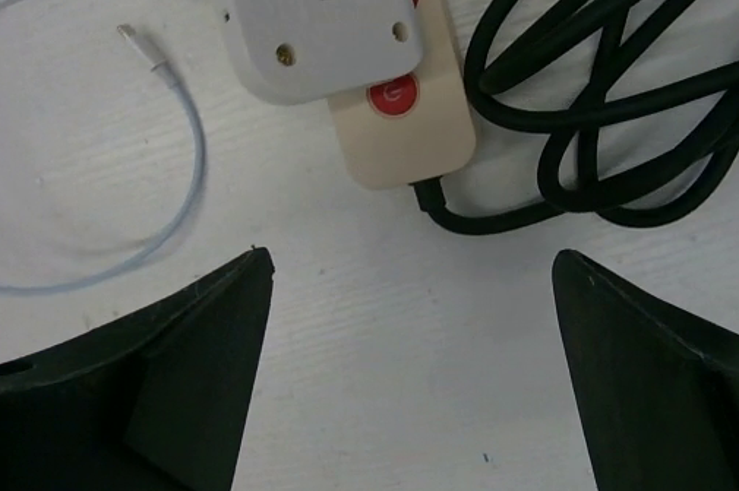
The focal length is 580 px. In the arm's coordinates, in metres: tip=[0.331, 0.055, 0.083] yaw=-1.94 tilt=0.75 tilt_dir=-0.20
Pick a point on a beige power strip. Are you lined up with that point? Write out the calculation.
Beige power strip: at (403, 136)
Where the gripper would land if lowered straight down: (441, 220)
Error right in the image: about -0.010 m
Error up in the image: about 0.032 m
Image right, in the arm's axes = (cos(yaw), sin(yaw)) = (cos(-1.94), sin(-1.94)) = (-0.361, -0.933)
Image up, in the arm's axes = (-sin(yaw), cos(yaw)) = (0.933, -0.361)
Move = error right * image right + error up * image up = -0.010 * (-0.361, -0.933) + 0.032 * (0.933, -0.361) = (0.033, -0.002) m
Goal = tip + move = (0.331, 0.055) + (0.033, -0.002) = (0.364, 0.053) m
Length of the move = sqrt(0.033^2 + (-0.002)^2) = 0.033 m
Lined up (within 0.02 m)? 0.033 >= 0.02, so no
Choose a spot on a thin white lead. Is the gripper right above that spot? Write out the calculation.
Thin white lead: at (201, 151)
Where the gripper would land if lowered straight down: (441, 220)
Error right in the image: about -0.097 m
Error up in the image: about 0.025 m
Image right, in the arm's axes = (cos(yaw), sin(yaw)) = (cos(-1.94), sin(-1.94)) = (-0.361, -0.933)
Image up, in the arm's axes = (-sin(yaw), cos(yaw)) = (0.933, -0.361)
Move = error right * image right + error up * image up = -0.097 * (-0.361, -0.933) + 0.025 * (0.933, -0.361) = (0.058, 0.081) m
Goal = tip + move = (0.331, 0.055) + (0.058, 0.081) = (0.389, 0.136) m
Length of the move = sqrt(0.058^2 + 0.081^2) = 0.100 m
Lined up (within 0.02 m)? 0.100 >= 0.02, so no
